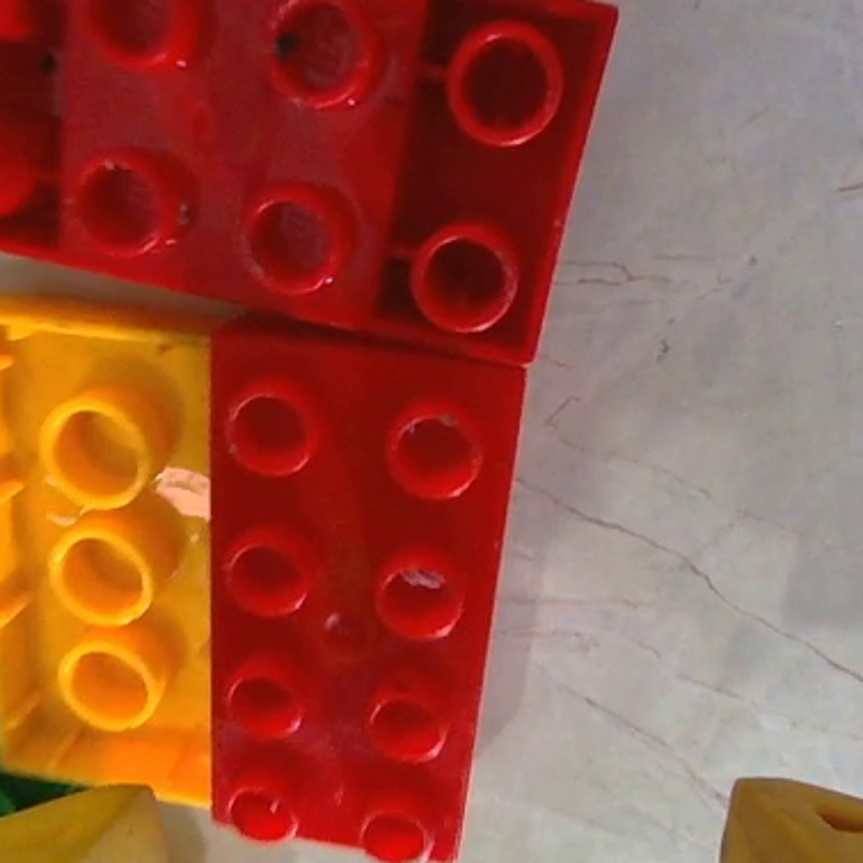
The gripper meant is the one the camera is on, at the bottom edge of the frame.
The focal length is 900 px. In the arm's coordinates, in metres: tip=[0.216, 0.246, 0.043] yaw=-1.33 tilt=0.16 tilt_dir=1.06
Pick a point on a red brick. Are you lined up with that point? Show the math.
Red brick: at (358, 605)
Going straight down, the gripper lands at: (451, 769)
Error right in the image ≈ -0.009 m
Error up in the image ≈ 0.021 m
Image right, in the arm's axes = (cos(yaw), sin(yaw)) = (cos(-1.33), sin(-1.33)) = (0.238, -0.971)
Image up, in the arm's axes = (-sin(yaw), cos(yaw)) = (0.971, 0.238)
Move = error right · image right + error up · image up = -0.009 · (0.238, -0.971) + 0.021 · (0.971, 0.238) = (0.018, 0.014) m
Target = tip + move = (0.216, 0.246) + (0.018, 0.014) = (0.234, 0.260) m
Length of the move = √(0.018² + 0.014²) = 0.023 m
Lined up (within 0.02 m)? 0.023 ≥ 0.02, so no
